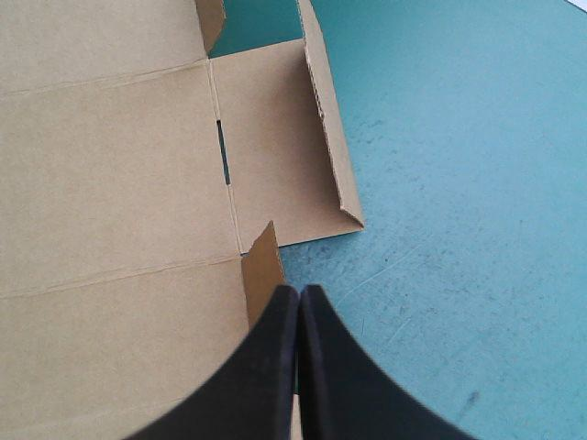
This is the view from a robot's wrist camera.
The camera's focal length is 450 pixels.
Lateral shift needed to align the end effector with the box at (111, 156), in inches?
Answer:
6.2 inches to the left, more or less.
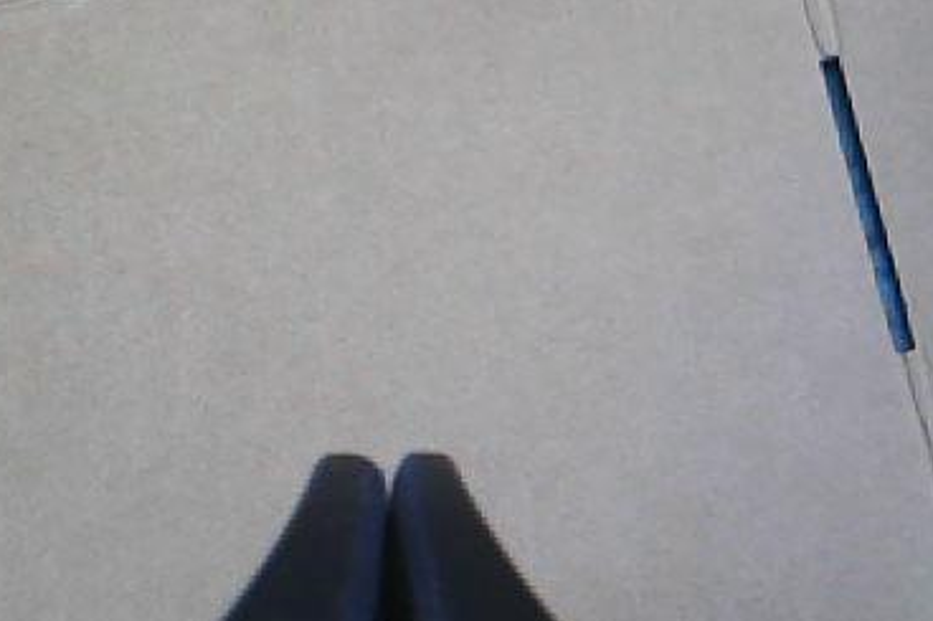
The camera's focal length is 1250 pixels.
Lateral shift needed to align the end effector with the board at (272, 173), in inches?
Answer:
0.9 inches to the left, more or less.
